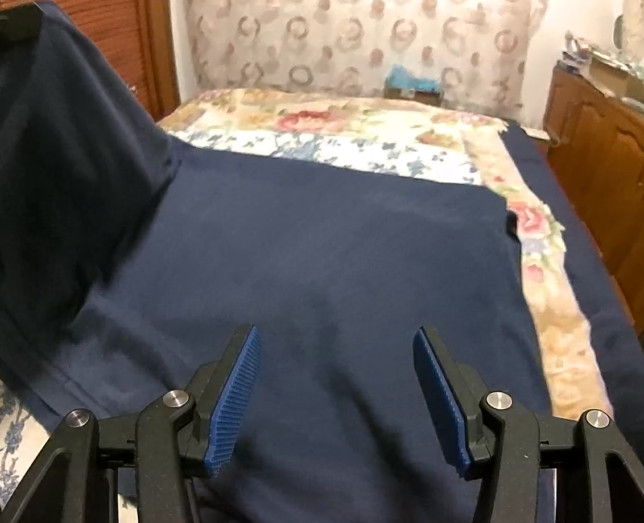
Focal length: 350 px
What's the spatial distance between point (477, 52) and the flowered bed cover at pixel (562, 319) (centimetres)?
Answer: 176.5 cm
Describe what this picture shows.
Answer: Two black gripper jaws with blue ridged pads are held over a dark navy cloth spread on a bed with floral bedding, with a curtain and wooden furniture around it.
Point (333, 73) from the navy blue garment at pixel (317, 234), distance (centimetres)?
Answer: 200.4 cm
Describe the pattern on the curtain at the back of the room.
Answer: The curtain has rows of rings and round dots on a pale background.
Need depth of the flowered bed cover at pixel (562, 319) from the camera. Answer in centimetres.
Answer: 51.4 cm
Estimate the distance between the camera and point (477, 52). Answer in centimetres.
Answer: 161.2 cm
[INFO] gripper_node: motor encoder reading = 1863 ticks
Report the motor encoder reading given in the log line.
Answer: The motor encoder reading is 1863 ticks.
